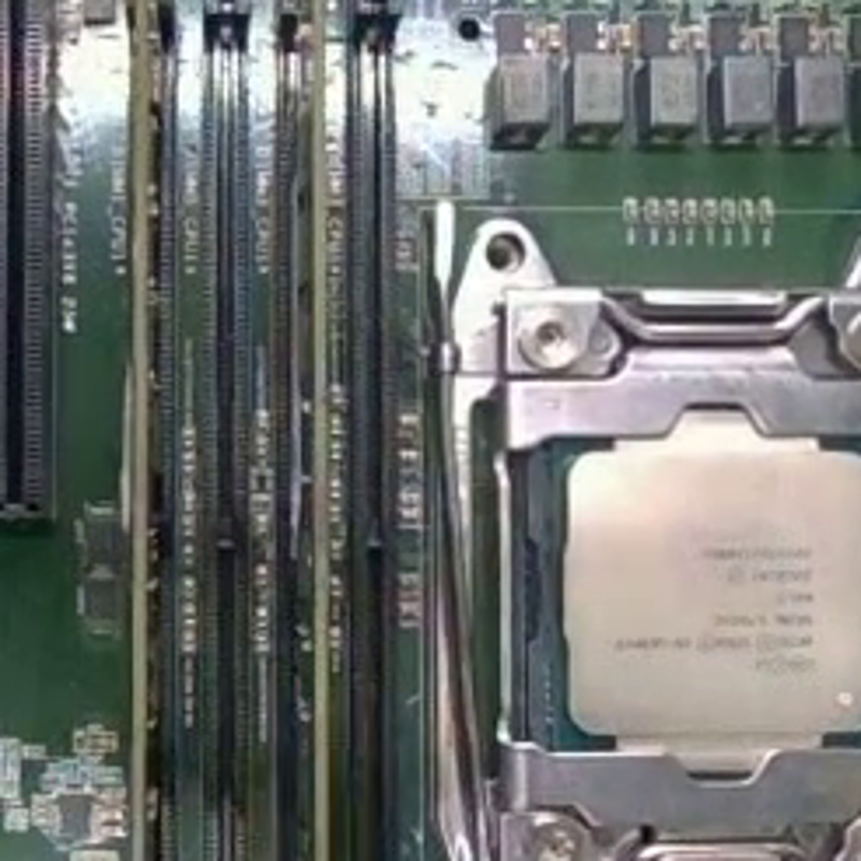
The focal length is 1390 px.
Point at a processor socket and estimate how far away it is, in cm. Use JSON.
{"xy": [715, 589], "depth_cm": 18.8}
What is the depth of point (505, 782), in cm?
18.9
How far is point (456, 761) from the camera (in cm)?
19.2
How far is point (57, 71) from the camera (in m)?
0.195
